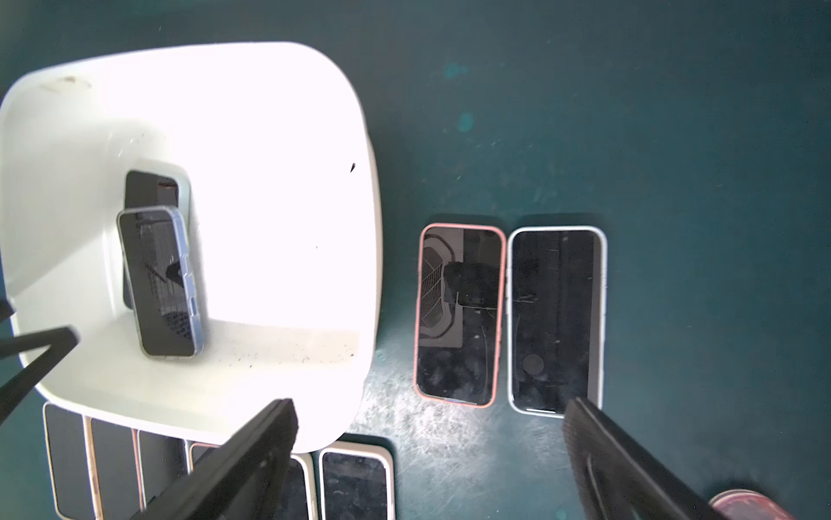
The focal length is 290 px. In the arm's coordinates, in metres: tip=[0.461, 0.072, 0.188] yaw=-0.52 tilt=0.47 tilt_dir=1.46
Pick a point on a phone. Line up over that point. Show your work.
Phone: at (463, 251)
Going straight down, the gripper lands at: (462, 308)
Offset right in the picture ≈ 0.000 m
Offset up in the picture ≈ 0.047 m
Picture right, in the arm's axes = (cos(yaw), sin(yaw)) = (cos(-0.52), sin(-0.52)) = (0.868, -0.497)
Picture up, in the arm's axes = (-sin(yaw), cos(yaw)) = (0.497, 0.868)
Move = offset right · picture right + offset up · picture up = 0.000 · (0.868, -0.497) + 0.047 · (0.497, 0.868) = (0.023, 0.041) m
Target = tip + move = (0.461, 0.072) + (0.023, 0.041) = (0.484, 0.113) m
Length of the move = √(0.023² + 0.041²) = 0.047 m
Lined up before moving (within 0.02 m)? 0.047 ≥ 0.02, so no
